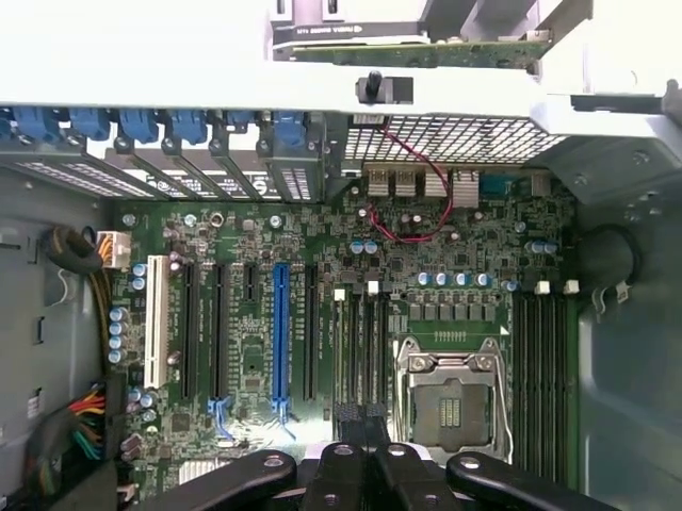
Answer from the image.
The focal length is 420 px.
Input: In this picture, how far from the camera is the spot at column 256, row 217? (Unit: inches) Leave out the unit.
Output: 11
Input: In this picture, how far from the camera is the spot at column 136, row 384? (Unit: inches) Leave out the unit.
Output: 11
Input: In this picture, how far from the camera is the spot at column 102, row 22? (Unit: inches) Leave out the unit.
Output: 12
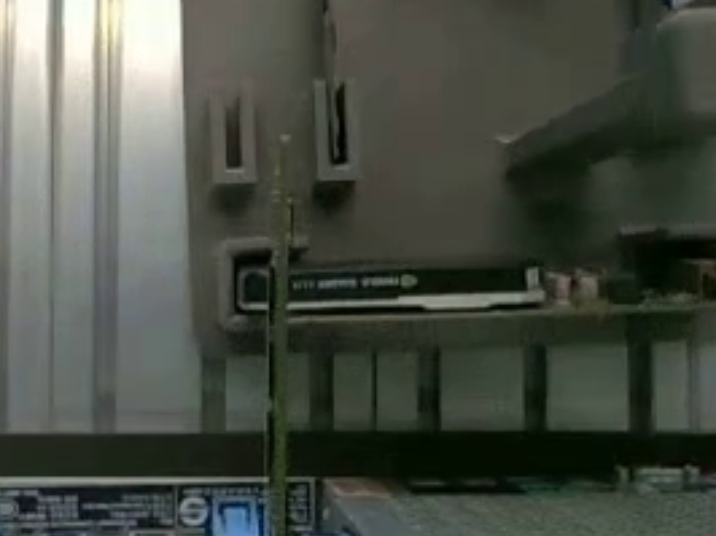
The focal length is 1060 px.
Input: In this picture, how far from the camera is the spot at column 375, row 472? (Unit: inches) Leave out the unit.
Output: 15
Input: In this picture, how far from the camera is the spot at column 92, row 523? (Unit: inches) Leave out the unit.
Output: 14
Input: In this picture, how far from the camera is the spot at column 658, row 402? (Unit: inches) Leave out the unit.
Output: 16
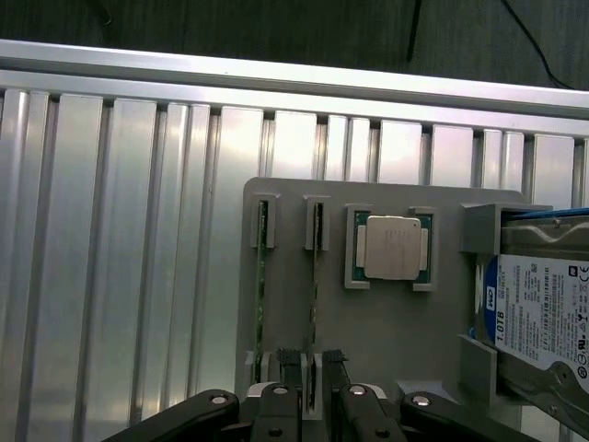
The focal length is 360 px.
Input: In this picture, how far from the camera is the spot at column 279, row 158? (Unit: inches) Leave out the unit.
Output: 11
Input: In this picture, how far from the camera is the spot at column 414, row 328? (Unit: inches) Leave out the unit.
Output: 10
Input: In this picture, how far from the camera is the spot at column 542, row 292? (Unit: inches) Leave out the unit.
Output: 8
